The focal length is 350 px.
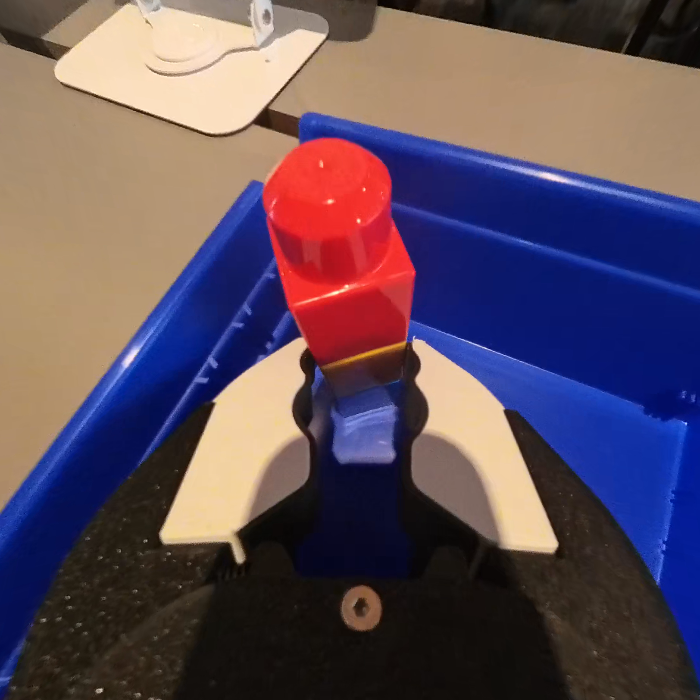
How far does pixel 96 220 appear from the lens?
0.268 metres

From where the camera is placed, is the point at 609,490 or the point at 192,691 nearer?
the point at 192,691

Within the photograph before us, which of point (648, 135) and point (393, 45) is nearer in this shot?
point (648, 135)

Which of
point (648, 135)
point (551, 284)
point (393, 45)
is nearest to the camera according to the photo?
point (551, 284)

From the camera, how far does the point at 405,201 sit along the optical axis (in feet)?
0.455

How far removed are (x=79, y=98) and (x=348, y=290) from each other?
407 millimetres

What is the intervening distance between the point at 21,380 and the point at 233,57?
1.030 ft

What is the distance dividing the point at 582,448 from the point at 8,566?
21.4 centimetres

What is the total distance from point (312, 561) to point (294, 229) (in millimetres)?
154

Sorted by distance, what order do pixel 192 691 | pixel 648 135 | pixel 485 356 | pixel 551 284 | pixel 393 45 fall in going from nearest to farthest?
pixel 192 691 < pixel 551 284 < pixel 485 356 < pixel 648 135 < pixel 393 45

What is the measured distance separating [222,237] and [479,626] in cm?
11.6

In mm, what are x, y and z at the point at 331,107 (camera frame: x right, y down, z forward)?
(-14, -194, 289)

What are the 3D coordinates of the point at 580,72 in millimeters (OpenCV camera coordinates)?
(179, -214, 273)

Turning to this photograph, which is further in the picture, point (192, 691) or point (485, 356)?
point (485, 356)

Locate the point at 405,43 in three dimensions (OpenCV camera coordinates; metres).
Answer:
(0.049, -0.264, 0.311)

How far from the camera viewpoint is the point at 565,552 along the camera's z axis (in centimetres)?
5.7

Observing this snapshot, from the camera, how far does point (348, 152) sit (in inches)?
2.85

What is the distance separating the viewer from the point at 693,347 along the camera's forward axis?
0.433 ft

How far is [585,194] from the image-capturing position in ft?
0.349

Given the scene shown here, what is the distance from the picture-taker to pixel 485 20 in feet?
5.346

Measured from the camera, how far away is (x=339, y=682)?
40 millimetres

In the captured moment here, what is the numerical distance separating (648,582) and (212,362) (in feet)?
0.409

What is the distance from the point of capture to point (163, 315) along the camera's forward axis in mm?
103
